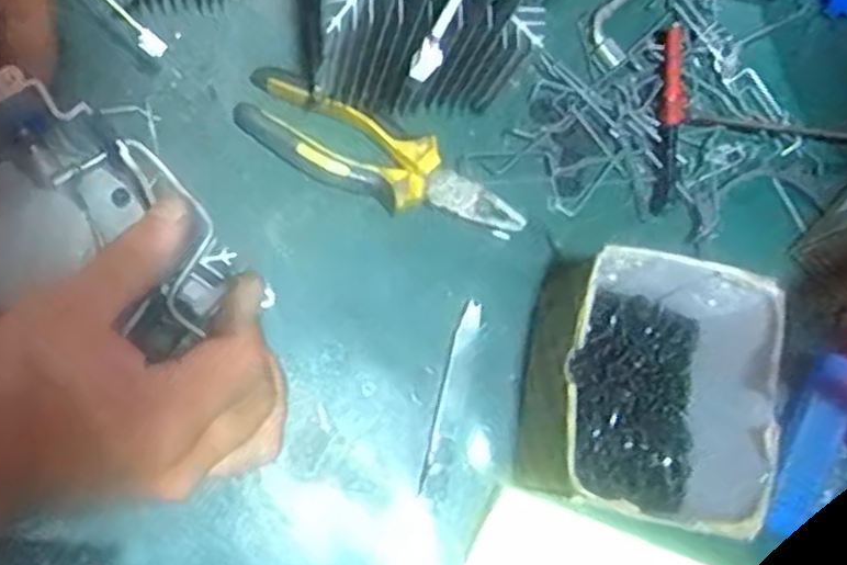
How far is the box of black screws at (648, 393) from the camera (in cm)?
46.3
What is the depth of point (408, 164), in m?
0.51
